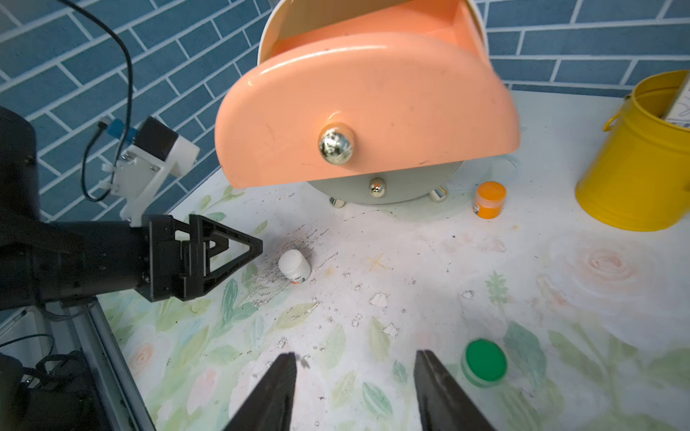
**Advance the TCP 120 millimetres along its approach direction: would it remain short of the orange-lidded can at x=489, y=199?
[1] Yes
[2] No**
[1] Yes

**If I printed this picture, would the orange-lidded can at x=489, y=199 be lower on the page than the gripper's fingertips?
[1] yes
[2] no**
[2] no

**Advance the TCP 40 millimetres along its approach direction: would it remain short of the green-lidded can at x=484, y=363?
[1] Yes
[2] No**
[1] Yes

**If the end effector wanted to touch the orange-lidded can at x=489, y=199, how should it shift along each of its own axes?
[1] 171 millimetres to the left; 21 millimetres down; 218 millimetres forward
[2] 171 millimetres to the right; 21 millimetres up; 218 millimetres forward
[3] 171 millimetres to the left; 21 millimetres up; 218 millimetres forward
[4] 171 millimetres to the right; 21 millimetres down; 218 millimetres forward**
[4] 171 millimetres to the right; 21 millimetres down; 218 millimetres forward

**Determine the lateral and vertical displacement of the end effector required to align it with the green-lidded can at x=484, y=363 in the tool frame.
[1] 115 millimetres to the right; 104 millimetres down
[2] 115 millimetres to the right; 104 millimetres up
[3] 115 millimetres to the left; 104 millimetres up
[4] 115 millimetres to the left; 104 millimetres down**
[1] 115 millimetres to the right; 104 millimetres down

